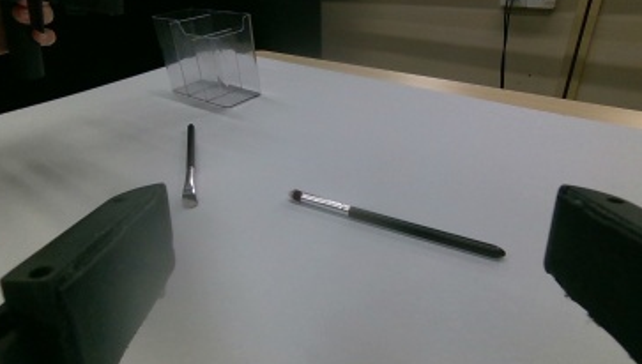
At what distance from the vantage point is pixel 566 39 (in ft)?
4.198

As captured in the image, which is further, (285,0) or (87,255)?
(285,0)

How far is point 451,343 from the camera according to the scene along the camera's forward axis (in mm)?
189

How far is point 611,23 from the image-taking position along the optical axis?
1.202m

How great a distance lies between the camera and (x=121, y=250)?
0.070 m

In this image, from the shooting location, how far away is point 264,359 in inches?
7.48

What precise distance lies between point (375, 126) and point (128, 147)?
0.847 ft

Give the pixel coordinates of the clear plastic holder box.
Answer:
(209, 57)

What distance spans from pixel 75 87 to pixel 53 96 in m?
0.043

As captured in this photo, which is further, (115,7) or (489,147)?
(489,147)

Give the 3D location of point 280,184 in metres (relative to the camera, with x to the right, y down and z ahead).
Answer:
(-0.033, 0.002, 0.319)

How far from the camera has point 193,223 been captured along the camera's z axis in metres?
0.284

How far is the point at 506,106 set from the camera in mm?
416

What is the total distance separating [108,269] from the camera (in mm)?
66

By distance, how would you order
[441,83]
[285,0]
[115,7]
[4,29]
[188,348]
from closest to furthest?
[188,348] < [115,7] < [4,29] < [441,83] < [285,0]

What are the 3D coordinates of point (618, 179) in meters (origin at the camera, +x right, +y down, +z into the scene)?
(0.227, -0.002, 0.290)

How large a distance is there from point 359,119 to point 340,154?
0.265 feet

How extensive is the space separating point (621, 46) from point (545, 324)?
1428mm
